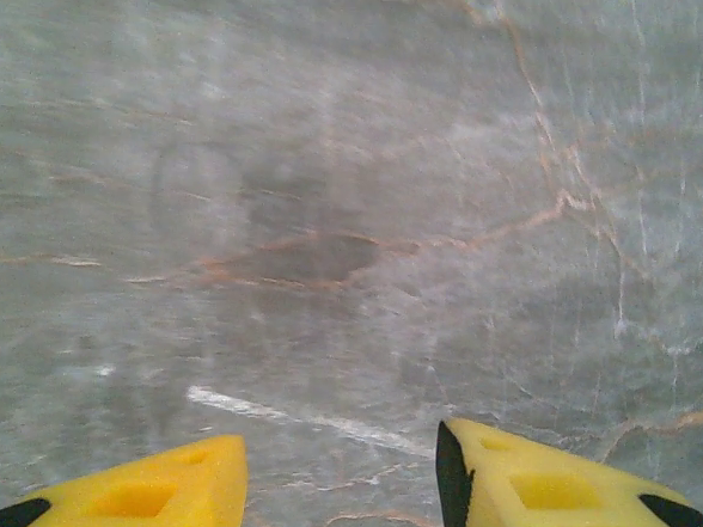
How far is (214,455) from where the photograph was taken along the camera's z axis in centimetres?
7.7

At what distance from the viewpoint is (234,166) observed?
0.15 meters

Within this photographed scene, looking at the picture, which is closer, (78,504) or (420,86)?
(78,504)

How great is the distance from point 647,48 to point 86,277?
0.667 ft

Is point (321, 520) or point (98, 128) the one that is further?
point (321, 520)

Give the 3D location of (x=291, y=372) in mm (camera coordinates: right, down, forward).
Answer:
(-21, 38, 163)

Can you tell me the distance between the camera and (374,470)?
0.567ft

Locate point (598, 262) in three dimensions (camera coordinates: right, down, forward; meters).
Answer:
(0.090, 0.000, 0.173)

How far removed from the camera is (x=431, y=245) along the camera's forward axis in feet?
0.54

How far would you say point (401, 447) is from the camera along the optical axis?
0.568ft

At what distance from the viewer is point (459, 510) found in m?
0.08

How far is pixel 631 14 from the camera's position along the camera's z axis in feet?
0.53

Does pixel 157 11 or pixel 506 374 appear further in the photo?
pixel 506 374

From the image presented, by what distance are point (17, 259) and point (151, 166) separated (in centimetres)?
5.2

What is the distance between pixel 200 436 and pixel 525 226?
136 millimetres

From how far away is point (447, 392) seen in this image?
172 millimetres

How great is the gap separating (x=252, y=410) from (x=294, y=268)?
53 millimetres

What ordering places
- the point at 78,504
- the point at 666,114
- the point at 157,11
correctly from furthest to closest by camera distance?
the point at 666,114
the point at 157,11
the point at 78,504

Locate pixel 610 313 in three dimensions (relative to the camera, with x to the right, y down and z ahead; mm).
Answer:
(96, 19, 177)

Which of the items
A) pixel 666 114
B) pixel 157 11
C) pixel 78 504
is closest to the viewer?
pixel 78 504

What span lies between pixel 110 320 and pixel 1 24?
0.09 meters

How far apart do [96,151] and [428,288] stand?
11.7 cm

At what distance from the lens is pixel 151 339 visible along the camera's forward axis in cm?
15.5
